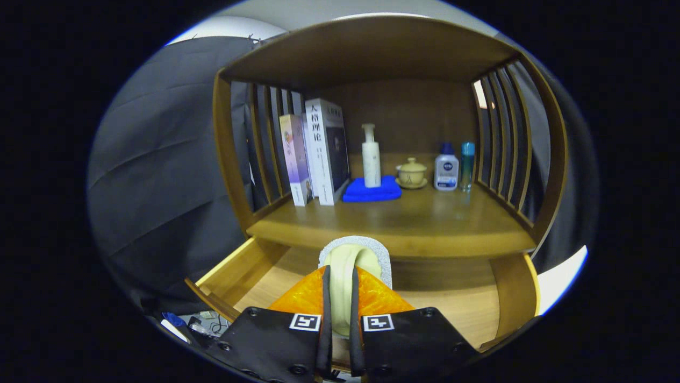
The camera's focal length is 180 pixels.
Operator: How long would a straight line from the teal bottle at pixel column 467, row 165 to the blue cloth at pixel column 372, row 191 be? (in centimeters) Just the number.
Robot: 25.6
Operator: Give me the range from the camera to the small white bottle at pixel column 446, row 168. (in centimeters) Just the number.
Robot: 36.7
Operator: what is distance of the bench stand books at pixel column 319, row 154 to the camera
(in centimeters) Just the number.
Robot: 35.7
Operator: how far is the drawer at pixel column 470, row 304 from the small white bottle at pixel column 446, row 168 in real life
(in centimeters) Just the number.
Robot: 34.4
Operator: Find the distance between the blue cloth at pixel column 372, row 191 and the camera. (in centimeters) Just the number.
Robot: 39.0
Operator: Can you measure the white pump bottle at pixel column 371, row 156 to the bench stand books at pixel column 319, row 154? (in centimeters) Just the number.
Robot: 13.0
Operator: Depth-wise, which is further back, the lidded cup at pixel column 411, row 172 or point column 223, row 111?
Robot: lidded cup at pixel column 411, row 172
Operator: I want to know how far point column 300, row 230 is from the camera. (in centimeters) Just the number.
Robot: 30.2
